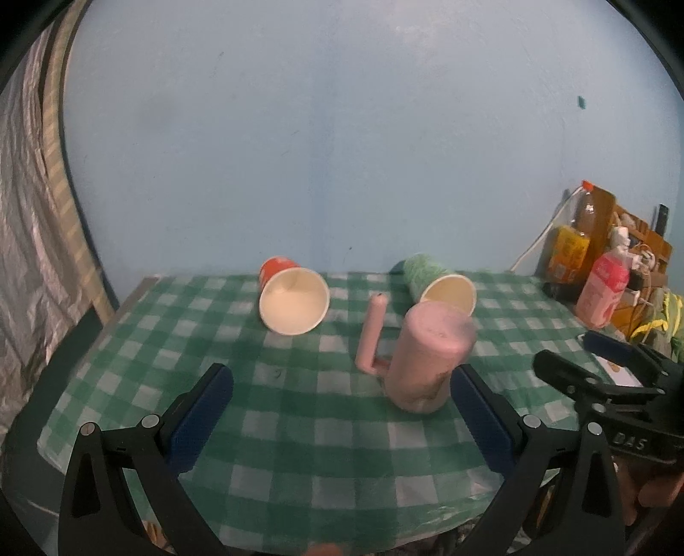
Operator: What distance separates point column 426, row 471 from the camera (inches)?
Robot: Depth: 7.2 in.
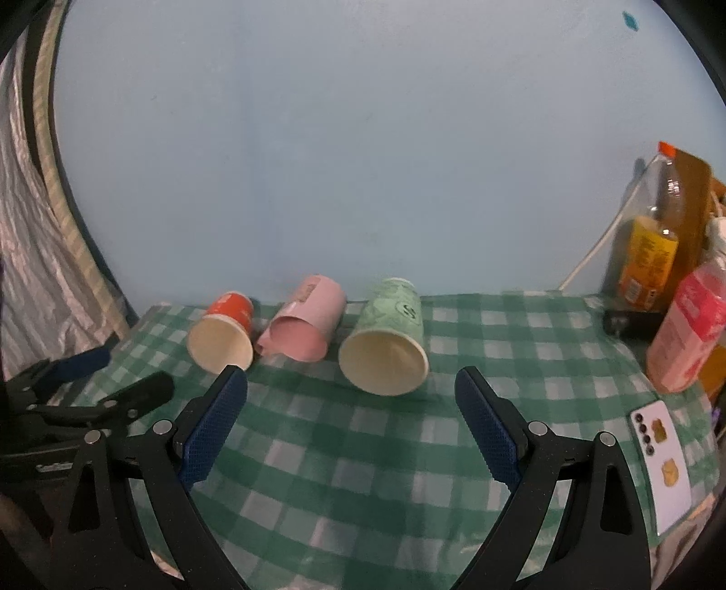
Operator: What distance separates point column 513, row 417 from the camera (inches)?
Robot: Depth: 2.8 in.
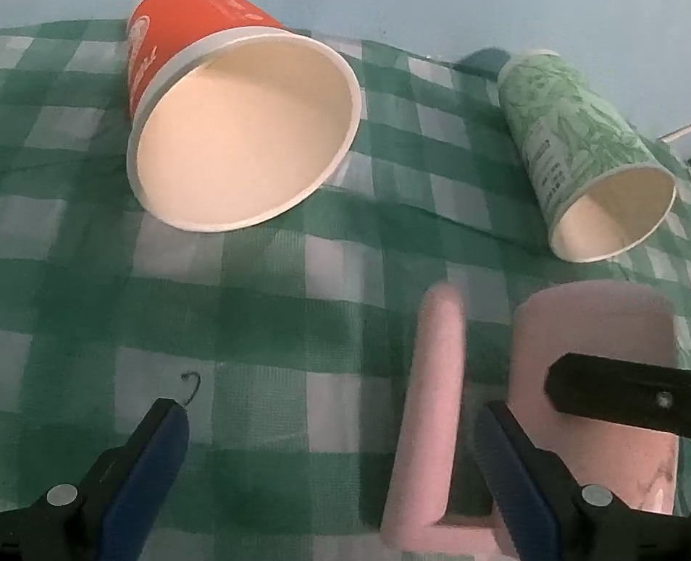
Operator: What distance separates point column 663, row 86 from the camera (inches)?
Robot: Depth: 12.9 in.
